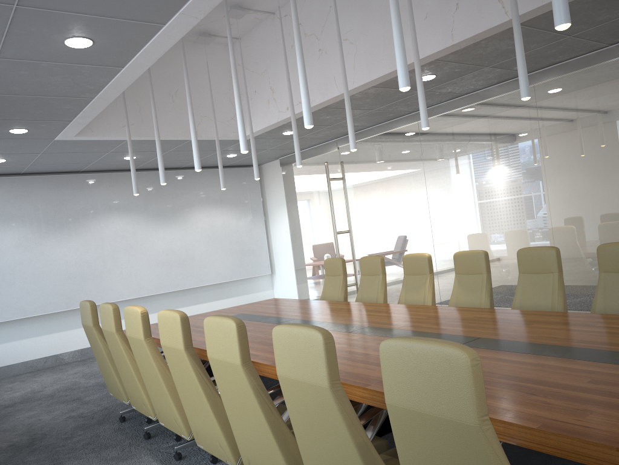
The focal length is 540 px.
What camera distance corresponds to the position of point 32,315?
30.8 feet

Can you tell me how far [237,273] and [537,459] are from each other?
340 inches

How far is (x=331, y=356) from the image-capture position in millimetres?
2399

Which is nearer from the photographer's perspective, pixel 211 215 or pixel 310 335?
pixel 310 335

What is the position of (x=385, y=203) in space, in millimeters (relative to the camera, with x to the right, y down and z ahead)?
(1321, -500, 9332)

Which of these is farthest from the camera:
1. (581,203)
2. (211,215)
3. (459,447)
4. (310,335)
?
(211,215)

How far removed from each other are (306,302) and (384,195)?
2.97 metres

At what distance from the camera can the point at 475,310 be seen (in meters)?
5.11

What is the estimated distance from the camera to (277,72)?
777cm

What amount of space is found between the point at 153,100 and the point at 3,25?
112 inches

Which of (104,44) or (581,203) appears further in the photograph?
(581,203)

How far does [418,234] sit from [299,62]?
17.2 ft

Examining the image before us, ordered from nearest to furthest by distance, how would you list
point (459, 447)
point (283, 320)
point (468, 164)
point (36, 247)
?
point (459, 447)
point (283, 320)
point (468, 164)
point (36, 247)

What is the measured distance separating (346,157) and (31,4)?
23.1ft

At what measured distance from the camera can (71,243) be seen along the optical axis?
986cm

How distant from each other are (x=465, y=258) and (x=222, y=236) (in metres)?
6.82

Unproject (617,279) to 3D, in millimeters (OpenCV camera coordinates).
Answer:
(2676, 407, 4658)

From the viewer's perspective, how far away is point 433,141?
27.4 feet

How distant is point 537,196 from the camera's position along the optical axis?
279 inches

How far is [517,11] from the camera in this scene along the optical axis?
4056 millimetres

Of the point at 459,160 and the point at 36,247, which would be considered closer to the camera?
the point at 459,160

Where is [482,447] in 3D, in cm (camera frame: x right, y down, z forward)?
(57, 71, 177)

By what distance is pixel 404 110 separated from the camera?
8303 mm
